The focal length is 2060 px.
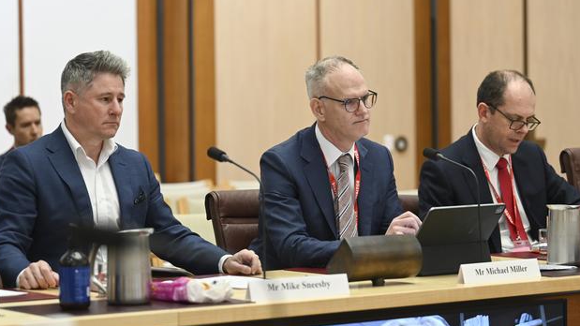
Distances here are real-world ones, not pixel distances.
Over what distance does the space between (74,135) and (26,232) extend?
1.89ft

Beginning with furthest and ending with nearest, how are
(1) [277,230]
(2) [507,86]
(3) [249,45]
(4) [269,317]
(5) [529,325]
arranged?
(3) [249,45], (2) [507,86], (1) [277,230], (5) [529,325], (4) [269,317]

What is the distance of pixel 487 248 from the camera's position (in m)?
6.71

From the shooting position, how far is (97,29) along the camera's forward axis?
15.2 meters

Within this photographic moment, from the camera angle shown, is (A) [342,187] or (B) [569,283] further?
(A) [342,187]

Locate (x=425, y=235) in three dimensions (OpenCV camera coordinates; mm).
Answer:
(418, 223, 6339)

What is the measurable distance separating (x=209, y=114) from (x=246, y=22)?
0.83 metres

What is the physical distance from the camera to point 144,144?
1594cm

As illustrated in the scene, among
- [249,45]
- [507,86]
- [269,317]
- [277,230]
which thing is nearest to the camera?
[269,317]

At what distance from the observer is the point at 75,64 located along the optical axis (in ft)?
24.4

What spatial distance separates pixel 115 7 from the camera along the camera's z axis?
15.4 m

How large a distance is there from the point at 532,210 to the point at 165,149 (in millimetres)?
7728

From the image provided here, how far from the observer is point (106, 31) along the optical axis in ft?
50.2

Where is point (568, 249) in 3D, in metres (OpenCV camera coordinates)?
(0.93, 0.29, 6.90)

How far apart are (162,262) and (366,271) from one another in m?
5.30

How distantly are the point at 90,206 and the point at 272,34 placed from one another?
388 inches

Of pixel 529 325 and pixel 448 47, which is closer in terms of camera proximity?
pixel 529 325

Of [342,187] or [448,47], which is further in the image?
[448,47]

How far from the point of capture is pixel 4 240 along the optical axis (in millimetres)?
6638

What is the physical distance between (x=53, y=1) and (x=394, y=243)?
925 centimetres

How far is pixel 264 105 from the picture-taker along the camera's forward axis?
16938 millimetres

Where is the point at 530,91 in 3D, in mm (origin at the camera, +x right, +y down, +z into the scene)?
(1050, -312, 8983)

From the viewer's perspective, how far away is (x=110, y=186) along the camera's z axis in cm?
735
